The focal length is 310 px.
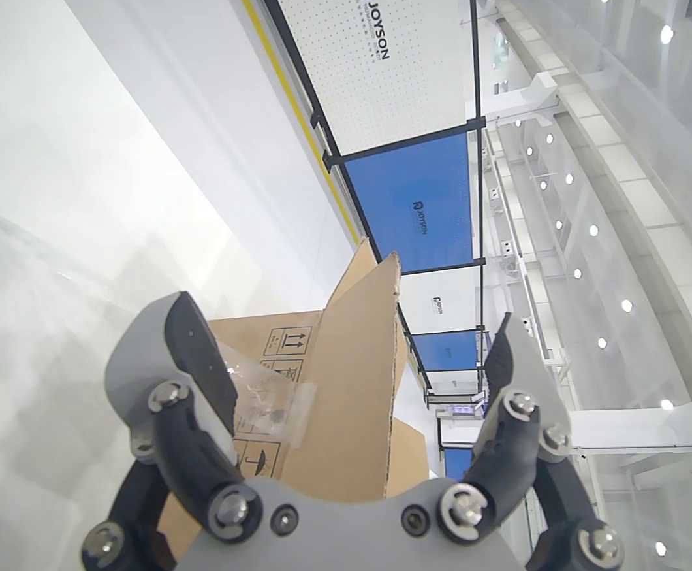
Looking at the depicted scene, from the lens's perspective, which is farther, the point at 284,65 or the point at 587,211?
the point at 587,211

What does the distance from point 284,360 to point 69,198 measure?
0.764 ft

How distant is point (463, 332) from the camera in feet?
14.13

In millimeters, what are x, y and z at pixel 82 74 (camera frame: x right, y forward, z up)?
(-241, 277, 193)

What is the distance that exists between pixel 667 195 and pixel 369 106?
850.5cm

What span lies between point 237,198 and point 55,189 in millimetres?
1232

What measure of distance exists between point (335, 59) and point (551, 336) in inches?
344.61

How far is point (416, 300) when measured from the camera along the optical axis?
3.84 meters

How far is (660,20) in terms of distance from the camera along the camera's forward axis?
5.50 metres

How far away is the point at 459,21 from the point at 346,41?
2.078ft

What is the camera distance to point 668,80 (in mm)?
5823

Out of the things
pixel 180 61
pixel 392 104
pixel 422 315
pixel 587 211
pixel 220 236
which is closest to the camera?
pixel 220 236

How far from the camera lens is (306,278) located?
1.97 metres

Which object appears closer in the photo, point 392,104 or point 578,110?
point 392,104

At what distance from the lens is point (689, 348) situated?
5828 millimetres

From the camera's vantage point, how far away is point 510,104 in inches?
316.43

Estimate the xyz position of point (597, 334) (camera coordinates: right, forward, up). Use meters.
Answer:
(6.445, 7.623, -1.262)

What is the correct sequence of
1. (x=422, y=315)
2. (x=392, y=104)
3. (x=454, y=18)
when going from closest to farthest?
(x=454, y=18), (x=392, y=104), (x=422, y=315)

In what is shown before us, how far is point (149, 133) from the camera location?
34.2cm

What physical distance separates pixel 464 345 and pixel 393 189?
9.775 ft

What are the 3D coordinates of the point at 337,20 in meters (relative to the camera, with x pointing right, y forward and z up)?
(-0.051, 1.757, 1.491)

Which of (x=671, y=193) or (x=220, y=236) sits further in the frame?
(x=671, y=193)

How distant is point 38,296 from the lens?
23.1 centimetres
